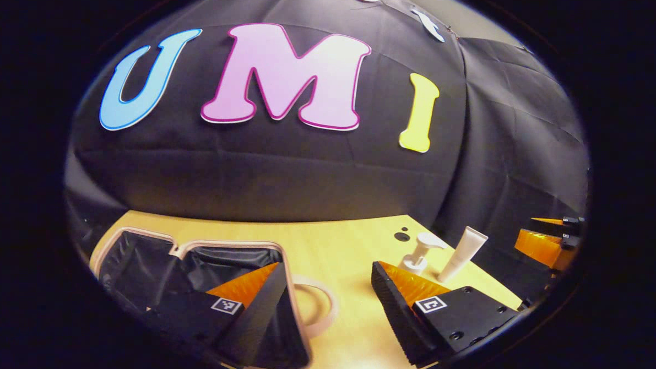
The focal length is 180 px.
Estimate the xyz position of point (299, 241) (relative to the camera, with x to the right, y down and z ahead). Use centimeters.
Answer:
(-7.9, 17.9, 47.0)

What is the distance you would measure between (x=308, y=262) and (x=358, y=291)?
0.478ft

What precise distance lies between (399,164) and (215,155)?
1.715ft

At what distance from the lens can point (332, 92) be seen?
0.362 meters

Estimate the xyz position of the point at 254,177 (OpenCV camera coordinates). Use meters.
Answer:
(-0.180, -0.021, 0.409)

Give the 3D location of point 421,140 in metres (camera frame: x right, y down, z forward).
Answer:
(0.317, -0.172, 0.531)

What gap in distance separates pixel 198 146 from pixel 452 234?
1.078m

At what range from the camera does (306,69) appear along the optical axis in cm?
31.2

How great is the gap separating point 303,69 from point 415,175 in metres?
0.515

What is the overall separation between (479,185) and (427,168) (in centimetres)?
34.9

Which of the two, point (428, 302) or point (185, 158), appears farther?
point (185, 158)

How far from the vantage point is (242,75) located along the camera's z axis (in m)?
0.271

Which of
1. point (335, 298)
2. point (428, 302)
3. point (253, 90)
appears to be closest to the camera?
point (428, 302)

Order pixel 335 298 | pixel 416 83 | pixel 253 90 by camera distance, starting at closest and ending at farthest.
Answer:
1. pixel 335 298
2. pixel 253 90
3. pixel 416 83

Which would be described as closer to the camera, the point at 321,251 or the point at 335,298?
the point at 335,298

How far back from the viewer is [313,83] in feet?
1.105

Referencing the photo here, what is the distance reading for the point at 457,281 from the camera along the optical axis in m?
0.312

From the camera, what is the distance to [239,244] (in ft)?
1.065

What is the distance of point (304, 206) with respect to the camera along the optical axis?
0.510m

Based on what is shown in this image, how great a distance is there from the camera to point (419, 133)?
518mm

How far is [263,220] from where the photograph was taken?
504 mm

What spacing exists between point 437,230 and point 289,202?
76.0cm

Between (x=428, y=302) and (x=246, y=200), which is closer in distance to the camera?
(x=428, y=302)
